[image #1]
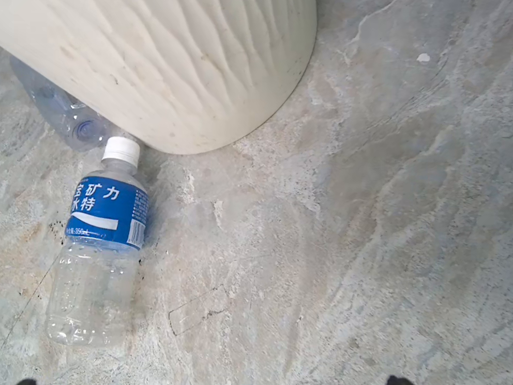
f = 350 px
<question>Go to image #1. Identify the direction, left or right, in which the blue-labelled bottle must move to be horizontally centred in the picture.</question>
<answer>right</answer>
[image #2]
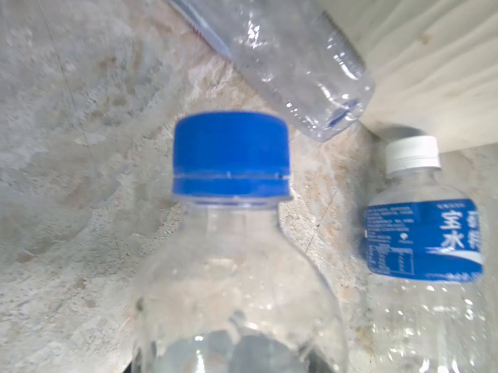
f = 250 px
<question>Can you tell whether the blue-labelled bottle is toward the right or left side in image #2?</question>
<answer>right</answer>
